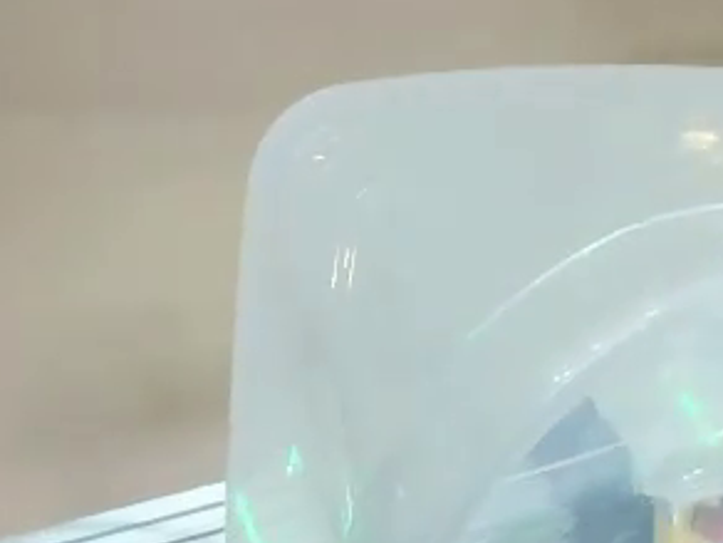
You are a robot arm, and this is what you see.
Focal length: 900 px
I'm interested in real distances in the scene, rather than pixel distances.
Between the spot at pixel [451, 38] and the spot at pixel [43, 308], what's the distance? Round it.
20 cm

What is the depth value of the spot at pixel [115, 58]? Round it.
30 cm

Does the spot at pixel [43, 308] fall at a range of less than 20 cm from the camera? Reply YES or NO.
NO

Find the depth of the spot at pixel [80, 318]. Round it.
35 cm

